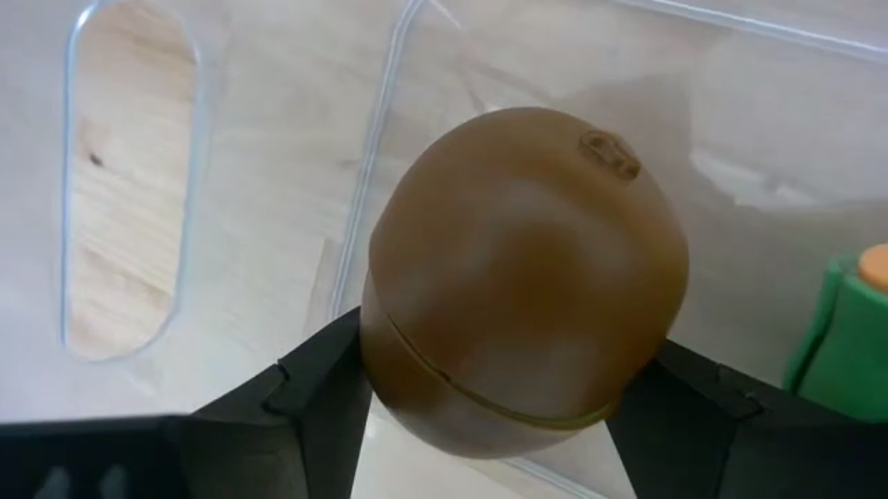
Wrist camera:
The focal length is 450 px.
### the brown kiwi at [525, 284] how wide
Probably around 5.0 cm.

### Estimate the camera's range to the brown kiwi at [525, 284].
The depth is 6.5 cm.

